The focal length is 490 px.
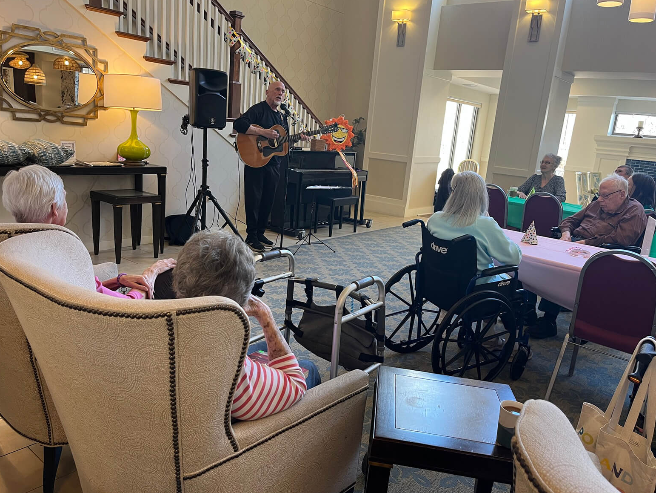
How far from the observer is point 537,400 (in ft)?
2.13

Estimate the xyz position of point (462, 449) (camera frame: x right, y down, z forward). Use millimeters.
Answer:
(358, 539, 1304)

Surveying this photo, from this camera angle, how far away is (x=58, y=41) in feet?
12.9

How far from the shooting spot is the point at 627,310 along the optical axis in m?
2.22

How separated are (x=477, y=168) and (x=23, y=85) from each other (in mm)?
6160

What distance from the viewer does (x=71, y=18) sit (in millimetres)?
3986

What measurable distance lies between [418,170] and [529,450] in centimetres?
732

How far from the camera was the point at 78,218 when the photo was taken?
4.37 metres

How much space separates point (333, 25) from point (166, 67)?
4258mm

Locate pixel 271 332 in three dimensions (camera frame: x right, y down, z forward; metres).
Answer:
(-0.15, 0.23, 1.32)

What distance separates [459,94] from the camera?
940 centimetres

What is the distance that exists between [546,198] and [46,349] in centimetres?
420

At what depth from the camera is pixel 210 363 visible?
34.0 inches

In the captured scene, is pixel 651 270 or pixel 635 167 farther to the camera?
pixel 635 167

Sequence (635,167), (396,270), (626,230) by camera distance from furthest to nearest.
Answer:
(635,167) → (396,270) → (626,230)

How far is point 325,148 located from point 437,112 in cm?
239

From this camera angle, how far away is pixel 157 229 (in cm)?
441

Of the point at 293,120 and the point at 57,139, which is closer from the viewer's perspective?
the point at 57,139

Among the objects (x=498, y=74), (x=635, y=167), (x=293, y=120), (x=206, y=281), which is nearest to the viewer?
(x=206, y=281)

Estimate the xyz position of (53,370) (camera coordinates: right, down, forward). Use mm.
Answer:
(-547, 247, 976)

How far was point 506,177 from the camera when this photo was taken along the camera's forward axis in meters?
6.82

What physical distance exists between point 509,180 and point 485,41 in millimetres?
1949

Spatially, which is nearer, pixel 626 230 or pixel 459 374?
pixel 459 374
